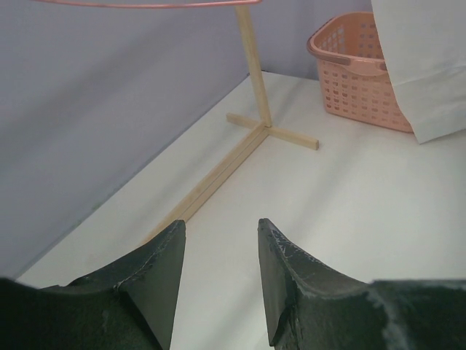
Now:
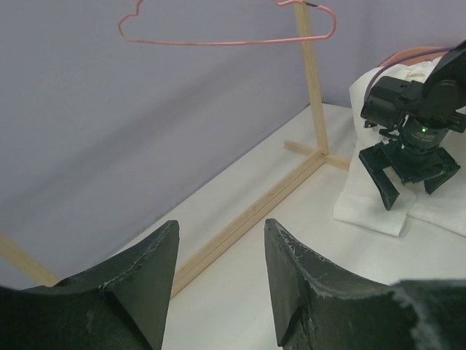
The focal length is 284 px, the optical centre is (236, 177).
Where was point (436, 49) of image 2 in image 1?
[371, 13]
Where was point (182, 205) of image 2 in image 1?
[121, 192]
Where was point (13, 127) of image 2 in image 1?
out of view
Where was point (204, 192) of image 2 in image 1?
[144, 175]
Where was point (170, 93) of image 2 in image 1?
[91, 66]
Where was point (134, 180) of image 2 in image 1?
[60, 169]
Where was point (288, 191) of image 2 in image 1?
[233, 168]
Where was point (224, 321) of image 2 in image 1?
[176, 313]
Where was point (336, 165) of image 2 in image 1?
[279, 137]
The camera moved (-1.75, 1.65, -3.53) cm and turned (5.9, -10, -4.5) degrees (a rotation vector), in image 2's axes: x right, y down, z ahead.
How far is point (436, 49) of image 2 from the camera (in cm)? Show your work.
In image 1: (371, 13)
Lens distortion: small
Corrected for the turn = (371, 13) rotated by (-5.9, 10, 4.5) degrees = (441, 48)
Disparity in x = 441 - 436 = 5 px, too small to triangulate
Depth ≈ 63.8 cm
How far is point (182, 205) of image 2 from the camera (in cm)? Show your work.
In image 1: (121, 192)
Lens distortion: small
Corrected for the turn = (121, 192) rotated by (-5.9, 10, 4.5) degrees = (173, 213)
Disparity in x = 173 - 182 = -9 px, too small to triangulate
Depth ≈ 76.1 cm
